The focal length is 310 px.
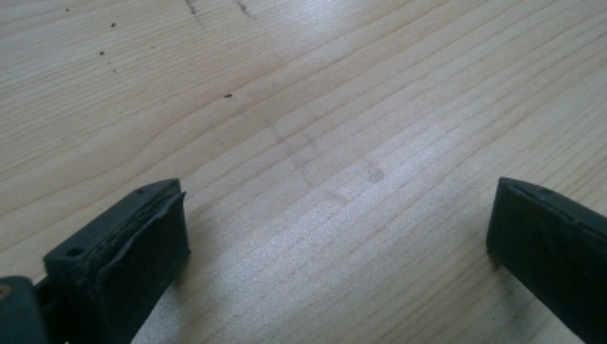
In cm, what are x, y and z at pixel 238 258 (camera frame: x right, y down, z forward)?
(-2.1, 2.7, 9.7)

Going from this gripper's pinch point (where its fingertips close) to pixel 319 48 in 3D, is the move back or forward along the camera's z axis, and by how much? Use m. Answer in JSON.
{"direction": "forward", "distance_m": 0.022}

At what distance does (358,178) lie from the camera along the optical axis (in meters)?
0.108

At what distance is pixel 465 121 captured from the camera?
0.118 m

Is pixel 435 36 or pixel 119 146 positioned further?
pixel 435 36

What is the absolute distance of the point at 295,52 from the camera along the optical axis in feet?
0.441

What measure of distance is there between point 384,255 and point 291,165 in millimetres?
43

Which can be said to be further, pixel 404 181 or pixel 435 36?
pixel 435 36

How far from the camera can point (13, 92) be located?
12.6 cm

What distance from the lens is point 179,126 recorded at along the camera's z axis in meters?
0.118

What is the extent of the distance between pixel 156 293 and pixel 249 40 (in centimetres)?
10.9

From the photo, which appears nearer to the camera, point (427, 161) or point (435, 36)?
point (427, 161)

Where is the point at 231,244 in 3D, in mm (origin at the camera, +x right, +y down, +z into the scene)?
(-23, 23, 99)

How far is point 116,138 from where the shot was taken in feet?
0.382

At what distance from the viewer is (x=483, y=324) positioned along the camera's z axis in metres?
0.088

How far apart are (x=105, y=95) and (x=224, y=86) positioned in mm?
48

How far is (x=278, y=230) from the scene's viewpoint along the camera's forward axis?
3.97 inches

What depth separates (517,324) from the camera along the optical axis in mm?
88

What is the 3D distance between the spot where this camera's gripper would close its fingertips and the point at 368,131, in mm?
27

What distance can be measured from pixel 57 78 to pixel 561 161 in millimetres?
200

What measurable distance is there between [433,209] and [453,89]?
0.054 m

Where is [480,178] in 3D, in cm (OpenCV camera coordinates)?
(6.2, 0.2, 10.8)

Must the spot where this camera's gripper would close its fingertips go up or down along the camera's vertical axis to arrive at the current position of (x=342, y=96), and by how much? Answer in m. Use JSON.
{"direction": "up", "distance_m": 0.037}

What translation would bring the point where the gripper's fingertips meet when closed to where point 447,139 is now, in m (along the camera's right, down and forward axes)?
(0.044, -0.019, 0.001)

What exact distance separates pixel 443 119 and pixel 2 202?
0.526 ft
